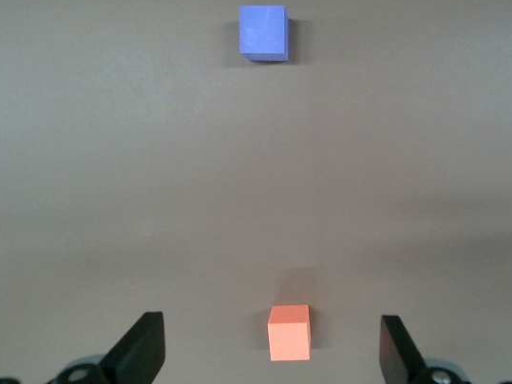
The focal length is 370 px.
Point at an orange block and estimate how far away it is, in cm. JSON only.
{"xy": [288, 332], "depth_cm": 56.3}
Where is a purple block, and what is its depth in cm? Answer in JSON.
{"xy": [264, 32], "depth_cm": 48.1}
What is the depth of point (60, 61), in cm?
55.6
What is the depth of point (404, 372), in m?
0.12
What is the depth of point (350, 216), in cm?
58.1
